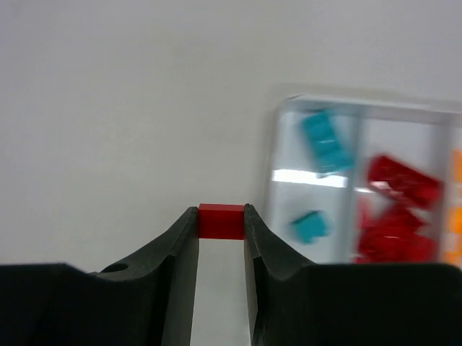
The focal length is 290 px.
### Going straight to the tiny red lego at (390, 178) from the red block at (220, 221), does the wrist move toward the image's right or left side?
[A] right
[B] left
A

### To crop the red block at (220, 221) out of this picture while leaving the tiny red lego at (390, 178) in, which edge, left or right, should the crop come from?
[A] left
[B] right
A

